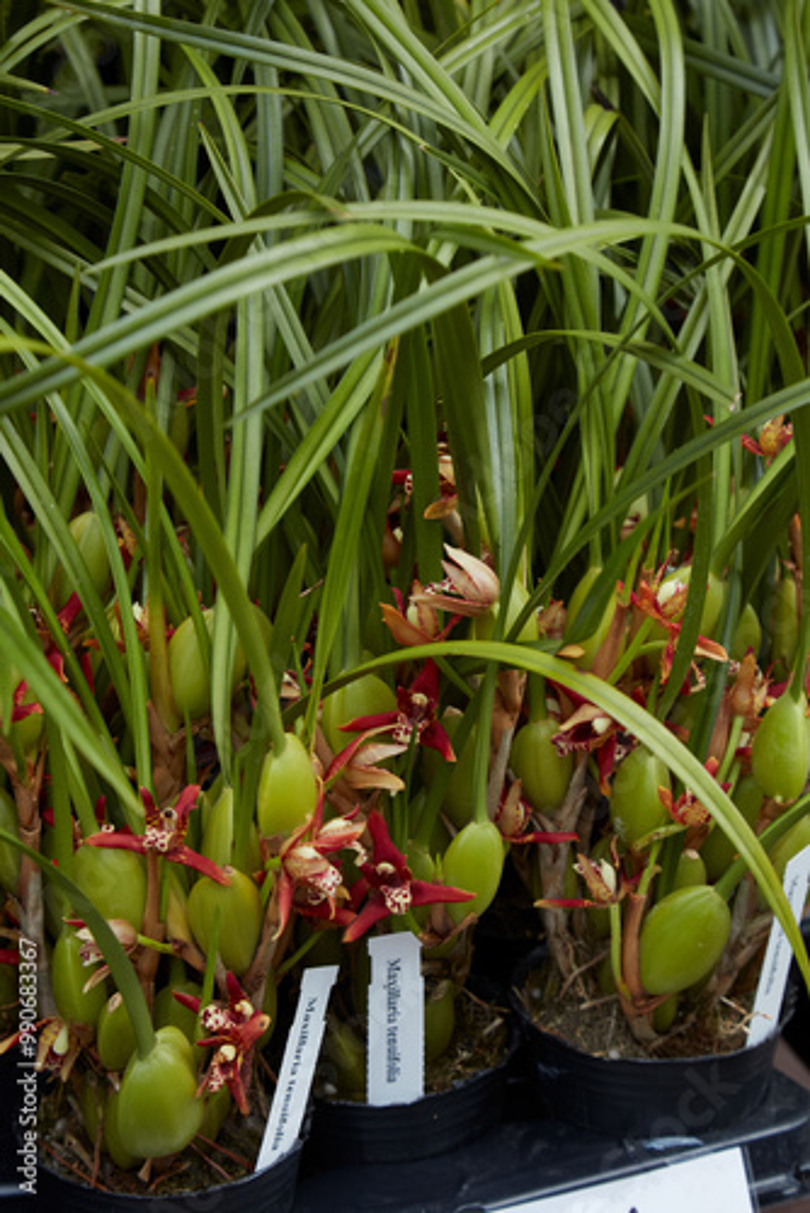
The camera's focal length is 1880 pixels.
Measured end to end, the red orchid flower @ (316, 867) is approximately 44 millimetres.
